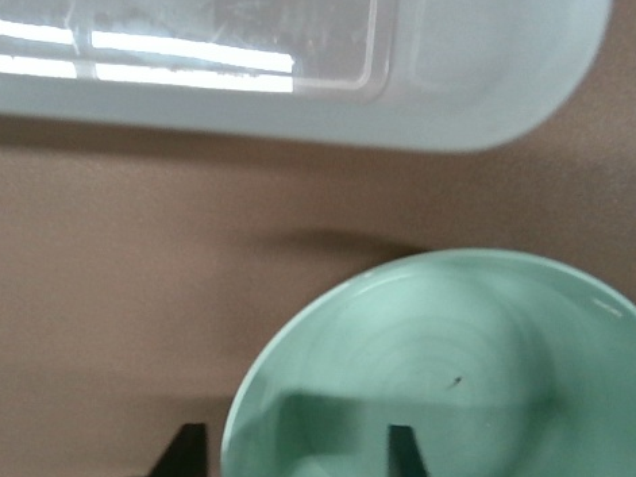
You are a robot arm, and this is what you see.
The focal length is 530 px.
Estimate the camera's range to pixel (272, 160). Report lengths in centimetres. About 15.6 centimetres.
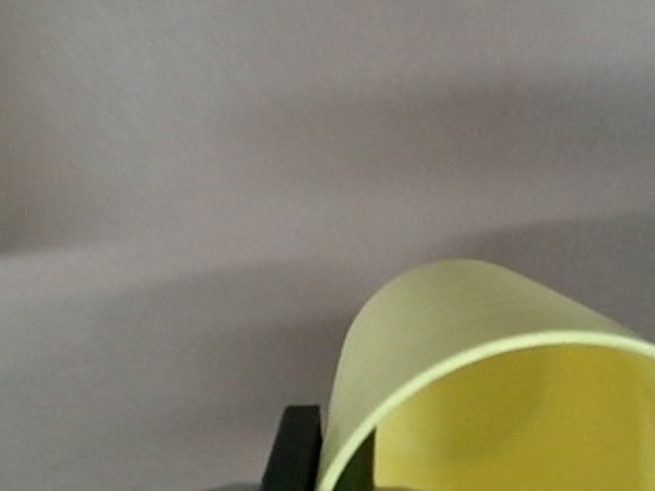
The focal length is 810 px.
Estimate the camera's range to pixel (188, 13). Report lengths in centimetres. About 24.7 centimetres.
